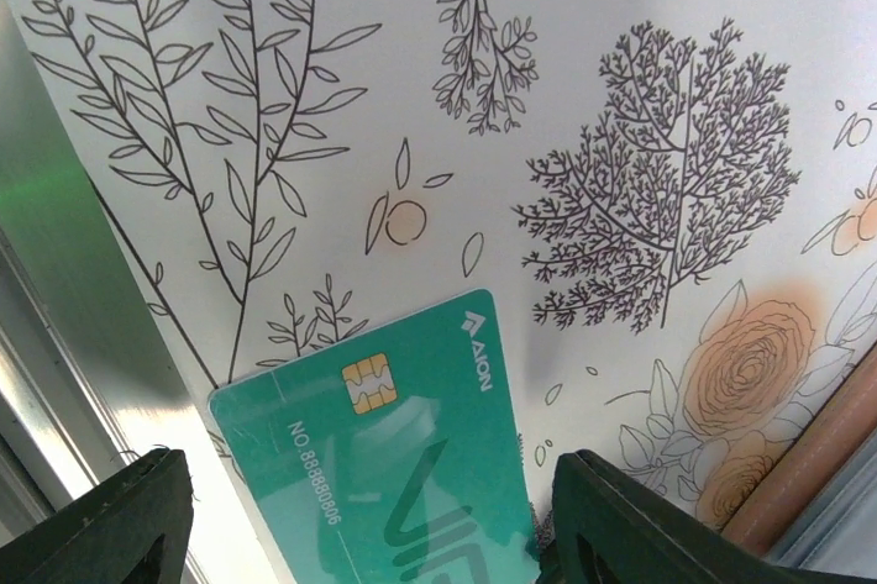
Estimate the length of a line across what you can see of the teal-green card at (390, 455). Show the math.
Real size ≈ 5.6 cm
Endpoints: (246, 480), (515, 434)
Apparent size = sqrt((515 - 246)^2 + (480 - 434)^2) = 273 px
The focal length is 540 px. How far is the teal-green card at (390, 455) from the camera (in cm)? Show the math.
Distance = focal length * real size / apparent size = 540 * 5.6 / 273 = 11.1 cm
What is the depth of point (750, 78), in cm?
9.8
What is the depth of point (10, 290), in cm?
8.0
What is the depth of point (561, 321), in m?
0.106
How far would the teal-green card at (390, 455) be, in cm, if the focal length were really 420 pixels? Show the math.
Distance = focal length * real size / apparent size = 420 * 5.6 / 273 = 8.6 cm
